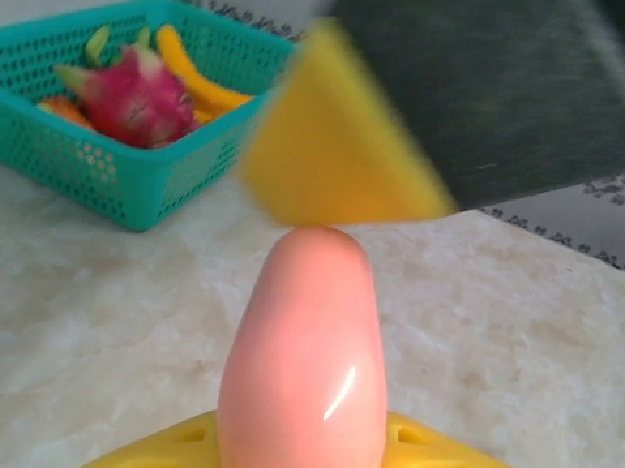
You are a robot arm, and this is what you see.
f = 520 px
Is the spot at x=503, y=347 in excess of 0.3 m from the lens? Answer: Yep.
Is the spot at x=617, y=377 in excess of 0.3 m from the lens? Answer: Yep.
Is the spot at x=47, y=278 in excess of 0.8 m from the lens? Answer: Nope.
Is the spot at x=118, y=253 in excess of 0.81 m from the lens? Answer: Nope.
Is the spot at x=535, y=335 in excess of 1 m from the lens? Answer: Nope.
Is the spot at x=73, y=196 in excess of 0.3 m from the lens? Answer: Yep.
